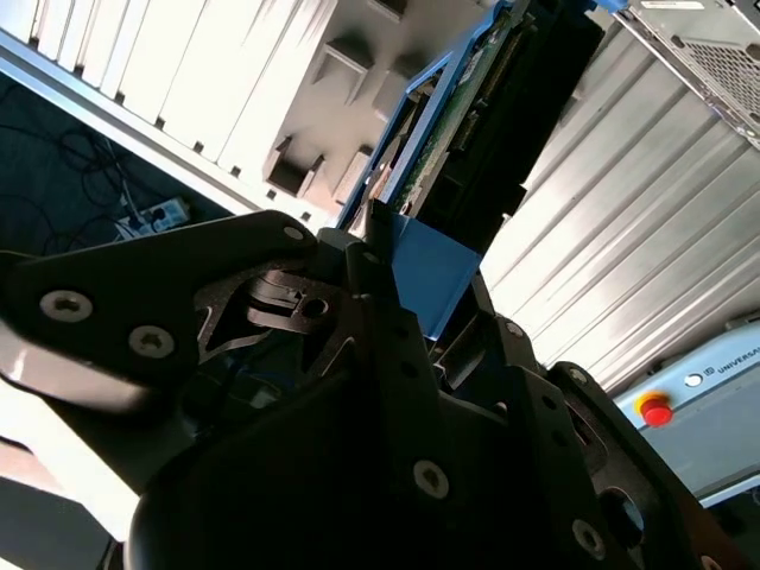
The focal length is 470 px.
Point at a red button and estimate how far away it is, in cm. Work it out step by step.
Location: (656, 410)
Edges: (650, 400), (663, 426)
Apparent span = √((663 − 650)² + (426 − 400)²) = 29 px
Real span ≈ 3.0 cm
Distance = focal length × real span / apparent span = 470 × 3.0 / 29 = 48.6 cm
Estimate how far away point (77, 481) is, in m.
0.068
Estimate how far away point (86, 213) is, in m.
1.395
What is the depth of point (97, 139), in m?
1.285
